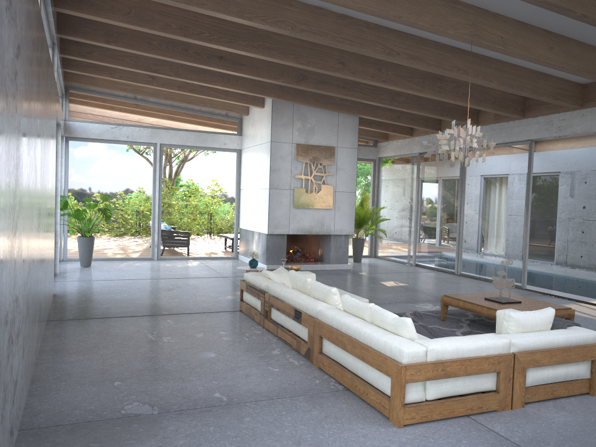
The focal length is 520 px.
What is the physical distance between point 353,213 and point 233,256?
10.5 ft

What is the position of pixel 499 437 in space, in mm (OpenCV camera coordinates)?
(1299, 1385, 3333)

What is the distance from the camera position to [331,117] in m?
11.1

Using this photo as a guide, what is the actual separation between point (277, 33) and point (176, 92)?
3.66 metres

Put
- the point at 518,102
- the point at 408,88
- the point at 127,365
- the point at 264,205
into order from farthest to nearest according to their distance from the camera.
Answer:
1. the point at 264,205
2. the point at 518,102
3. the point at 408,88
4. the point at 127,365

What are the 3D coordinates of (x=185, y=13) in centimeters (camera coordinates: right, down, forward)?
(-151, -282, 695)

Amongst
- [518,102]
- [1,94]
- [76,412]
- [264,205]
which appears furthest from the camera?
[264,205]

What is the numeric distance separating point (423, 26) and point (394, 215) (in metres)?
7.95

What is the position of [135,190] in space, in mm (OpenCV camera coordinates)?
(-3690, -746, 11707)

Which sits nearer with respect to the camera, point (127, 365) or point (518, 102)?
point (127, 365)

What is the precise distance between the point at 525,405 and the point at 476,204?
7.29m

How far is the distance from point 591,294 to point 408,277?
3339 millimetres

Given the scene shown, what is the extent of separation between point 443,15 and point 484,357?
12.7ft

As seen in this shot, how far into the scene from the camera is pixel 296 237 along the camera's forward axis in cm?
1324

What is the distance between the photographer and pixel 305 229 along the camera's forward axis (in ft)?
36.2

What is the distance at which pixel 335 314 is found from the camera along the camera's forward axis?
175 inches

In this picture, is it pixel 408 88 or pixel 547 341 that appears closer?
pixel 547 341

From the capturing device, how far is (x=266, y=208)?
35.5 feet

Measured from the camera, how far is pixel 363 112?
10.7 m

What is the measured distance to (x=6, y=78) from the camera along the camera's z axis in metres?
2.46

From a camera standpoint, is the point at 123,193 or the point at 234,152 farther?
the point at 234,152

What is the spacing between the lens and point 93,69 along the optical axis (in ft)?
31.8

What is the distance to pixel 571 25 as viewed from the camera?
615 centimetres
